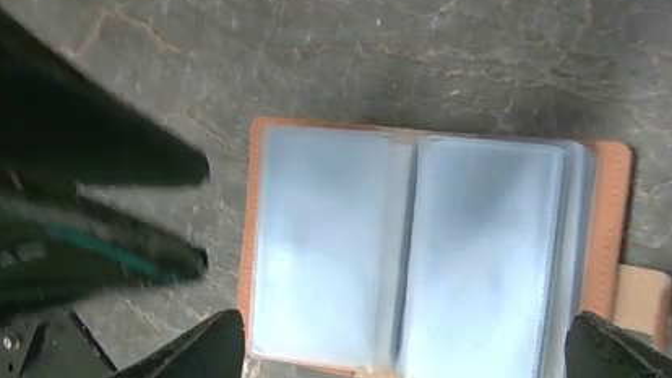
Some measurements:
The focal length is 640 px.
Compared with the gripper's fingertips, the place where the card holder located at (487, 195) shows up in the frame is higher.
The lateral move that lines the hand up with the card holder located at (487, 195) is 3.1 centimetres to the right.
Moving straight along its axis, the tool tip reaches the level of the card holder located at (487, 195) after 7.9 centimetres.
